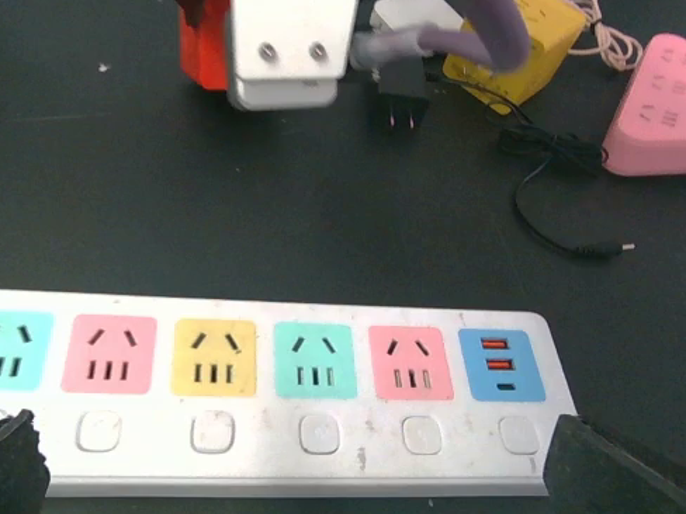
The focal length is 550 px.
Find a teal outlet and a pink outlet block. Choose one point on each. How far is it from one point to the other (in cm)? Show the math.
Teal outlet: pixel (0, 354), depth ≈ 21.5 cm
Pink outlet block: pixel (409, 364), depth ≈ 23.7 cm
Difference across the image ≈ 16.6 cm
Depth difference = 23.7 - 21.5 = 2.2 cm
Total distance = sqrt(difference across the image^2 + depth difference^2) = sqrt(16.6^2 + 2.2^2) = 16.7 cm
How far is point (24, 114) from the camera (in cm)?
32.9
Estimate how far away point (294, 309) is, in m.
0.245
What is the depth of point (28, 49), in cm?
36.3
